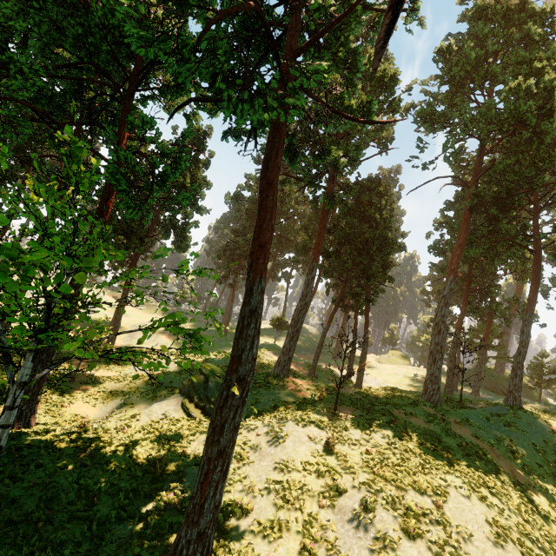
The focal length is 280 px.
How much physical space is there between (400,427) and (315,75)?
16783mm

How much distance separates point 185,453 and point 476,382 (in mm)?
39317

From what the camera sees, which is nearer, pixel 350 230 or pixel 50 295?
pixel 50 295

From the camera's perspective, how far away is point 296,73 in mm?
7820

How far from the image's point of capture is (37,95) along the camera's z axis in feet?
53.5

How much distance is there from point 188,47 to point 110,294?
64.8 metres

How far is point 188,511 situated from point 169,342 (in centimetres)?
3377

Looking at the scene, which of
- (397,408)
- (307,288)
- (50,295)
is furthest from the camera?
(307,288)

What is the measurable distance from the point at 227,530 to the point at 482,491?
34.8ft

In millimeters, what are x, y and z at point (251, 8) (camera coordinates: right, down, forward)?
(-703, -7160, 7379)

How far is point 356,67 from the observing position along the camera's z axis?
13.9 m

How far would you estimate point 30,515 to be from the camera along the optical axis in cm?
913

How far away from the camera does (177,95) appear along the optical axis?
630 inches

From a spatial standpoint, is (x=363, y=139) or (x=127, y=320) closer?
(x=363, y=139)

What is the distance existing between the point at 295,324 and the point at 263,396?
754 centimetres

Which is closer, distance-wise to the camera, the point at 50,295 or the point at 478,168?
the point at 50,295

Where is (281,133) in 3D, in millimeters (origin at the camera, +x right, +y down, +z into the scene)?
(137, -5065, 9734)

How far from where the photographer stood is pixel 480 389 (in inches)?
1704

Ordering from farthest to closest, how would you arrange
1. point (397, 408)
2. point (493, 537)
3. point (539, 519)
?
point (397, 408) > point (539, 519) > point (493, 537)

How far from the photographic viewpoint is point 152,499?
1058cm

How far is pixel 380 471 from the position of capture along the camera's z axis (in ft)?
38.1

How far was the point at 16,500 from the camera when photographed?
31.9 ft

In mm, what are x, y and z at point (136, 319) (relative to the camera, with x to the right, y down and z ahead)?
(-26486, 7742, 52156)
